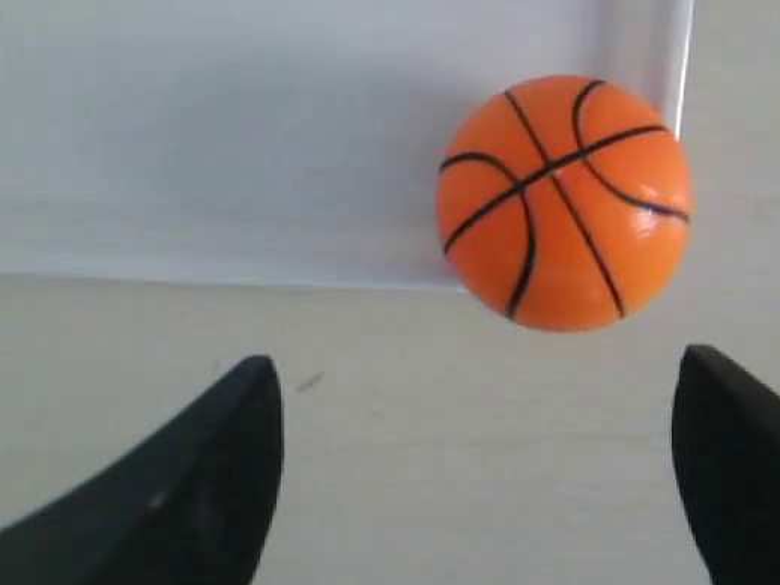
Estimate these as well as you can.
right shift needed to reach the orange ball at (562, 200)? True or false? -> true
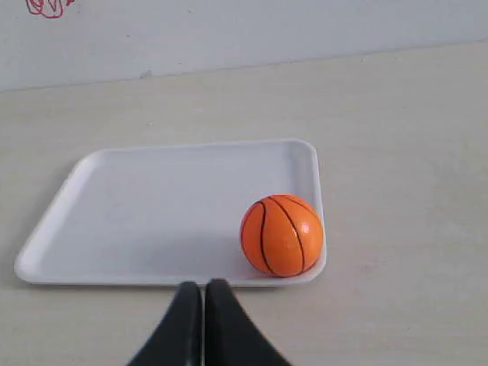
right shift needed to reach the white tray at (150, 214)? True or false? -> false
